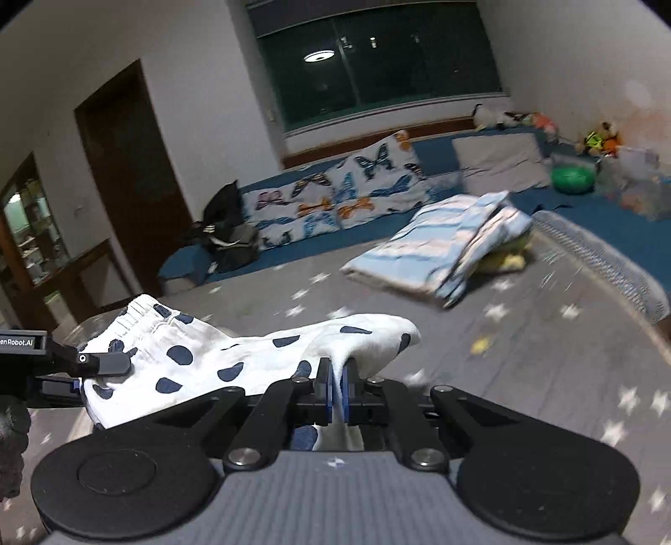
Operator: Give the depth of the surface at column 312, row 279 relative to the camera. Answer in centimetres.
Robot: About 50.0 centimetres
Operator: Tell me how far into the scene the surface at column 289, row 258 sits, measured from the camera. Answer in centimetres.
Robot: About 152.7 centimetres
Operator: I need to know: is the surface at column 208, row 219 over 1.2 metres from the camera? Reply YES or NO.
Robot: YES
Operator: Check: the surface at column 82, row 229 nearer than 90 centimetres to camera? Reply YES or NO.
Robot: NO
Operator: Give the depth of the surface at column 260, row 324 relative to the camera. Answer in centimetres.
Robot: About 42.3 centimetres
